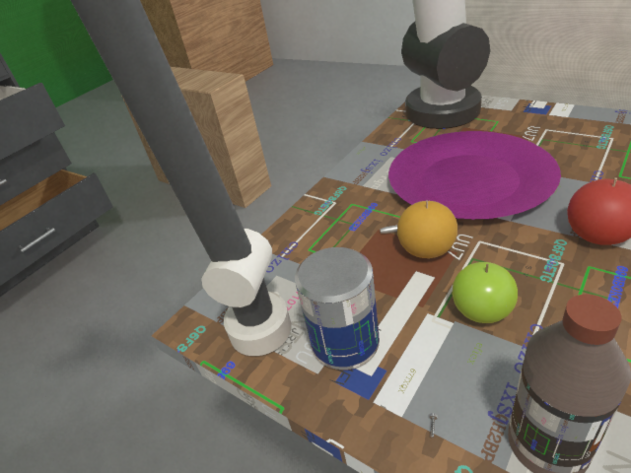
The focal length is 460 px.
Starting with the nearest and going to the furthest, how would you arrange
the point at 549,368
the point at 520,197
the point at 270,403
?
the point at 549,368, the point at 270,403, the point at 520,197

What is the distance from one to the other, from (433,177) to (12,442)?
1302 millimetres

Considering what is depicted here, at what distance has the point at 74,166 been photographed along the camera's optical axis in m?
2.517

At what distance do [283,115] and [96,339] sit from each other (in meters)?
1.615

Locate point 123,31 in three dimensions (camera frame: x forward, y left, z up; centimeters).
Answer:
(30.8, 13.0, 13.9)

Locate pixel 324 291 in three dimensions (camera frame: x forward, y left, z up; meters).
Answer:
(0.410, -0.008, -0.049)

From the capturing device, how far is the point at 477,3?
2.822 feet

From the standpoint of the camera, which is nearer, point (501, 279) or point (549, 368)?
point (549, 368)

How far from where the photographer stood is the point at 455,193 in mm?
670

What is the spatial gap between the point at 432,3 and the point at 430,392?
59.6cm

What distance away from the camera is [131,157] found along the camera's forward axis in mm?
2494

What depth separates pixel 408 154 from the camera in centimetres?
75.0

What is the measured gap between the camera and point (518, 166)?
0.695m

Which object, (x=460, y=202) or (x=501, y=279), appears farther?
(x=460, y=202)

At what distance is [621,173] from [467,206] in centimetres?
22.9

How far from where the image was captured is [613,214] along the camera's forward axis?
1.658ft

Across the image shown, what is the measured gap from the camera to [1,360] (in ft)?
4.832
